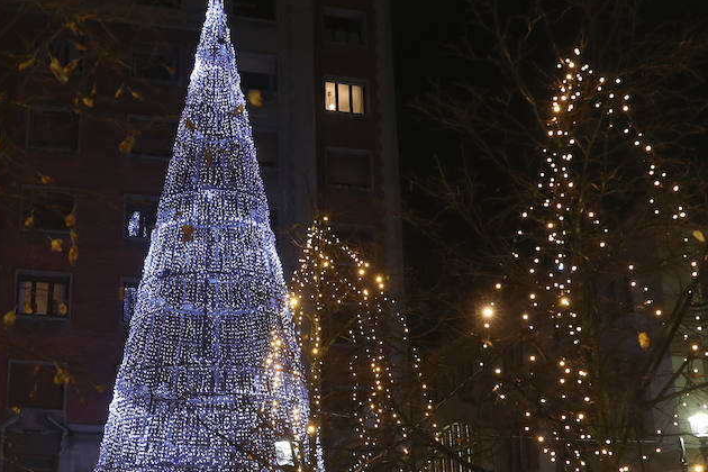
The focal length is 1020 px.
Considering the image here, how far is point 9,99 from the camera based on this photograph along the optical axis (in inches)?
354

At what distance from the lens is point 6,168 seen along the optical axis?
1003 centimetres

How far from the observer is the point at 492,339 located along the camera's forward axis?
16.2 meters

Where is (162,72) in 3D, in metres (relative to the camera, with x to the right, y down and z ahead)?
(-7.77, -6.65, 40.80)

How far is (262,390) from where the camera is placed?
22.8 metres

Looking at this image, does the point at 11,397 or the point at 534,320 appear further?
the point at 11,397

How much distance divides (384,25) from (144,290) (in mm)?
25321

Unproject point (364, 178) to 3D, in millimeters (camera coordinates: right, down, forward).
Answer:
(379, -2420, 43251)

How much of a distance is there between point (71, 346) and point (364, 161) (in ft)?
48.2

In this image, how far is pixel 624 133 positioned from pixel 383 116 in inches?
1100

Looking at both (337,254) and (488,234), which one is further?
(337,254)

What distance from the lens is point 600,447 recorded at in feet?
49.3

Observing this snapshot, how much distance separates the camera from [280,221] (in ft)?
133

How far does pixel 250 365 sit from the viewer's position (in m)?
23.1

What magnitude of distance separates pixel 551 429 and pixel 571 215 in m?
4.12

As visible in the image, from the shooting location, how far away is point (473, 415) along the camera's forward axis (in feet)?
154

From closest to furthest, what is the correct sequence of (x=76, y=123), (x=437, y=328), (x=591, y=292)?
1. (x=591, y=292)
2. (x=437, y=328)
3. (x=76, y=123)

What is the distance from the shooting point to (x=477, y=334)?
1649cm

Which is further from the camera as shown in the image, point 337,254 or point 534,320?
point 337,254

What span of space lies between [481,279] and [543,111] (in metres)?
3.20

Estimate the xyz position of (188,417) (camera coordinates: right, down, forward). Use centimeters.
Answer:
(-374, 411, 2266)

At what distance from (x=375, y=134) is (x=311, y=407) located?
2333 centimetres

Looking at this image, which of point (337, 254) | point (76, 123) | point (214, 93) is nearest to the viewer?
point (214, 93)
